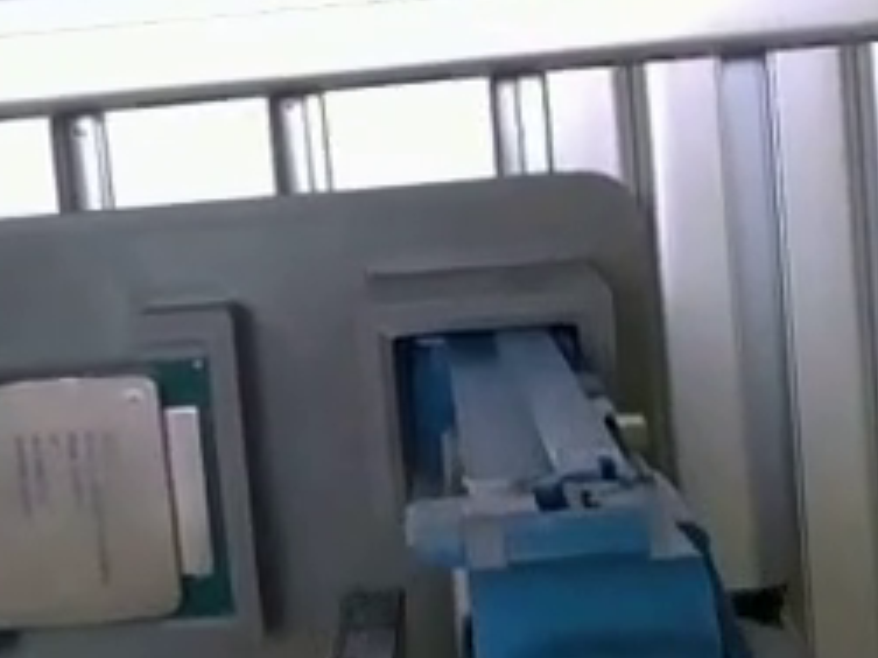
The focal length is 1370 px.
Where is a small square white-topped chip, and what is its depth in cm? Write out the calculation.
Position in the image: (57, 474)
Opposite edges: (48, 378), (73, 625)
Span in the image = √((73 - 48)² + (625 - 378)²) = 248 px
Physical span ≈ 4.3 cm
Depth = focal length · physical span / span in the image = 1370 · 4.3 / 248 = 23.8 cm
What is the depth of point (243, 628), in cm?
23.7
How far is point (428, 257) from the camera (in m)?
0.24
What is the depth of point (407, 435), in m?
0.21
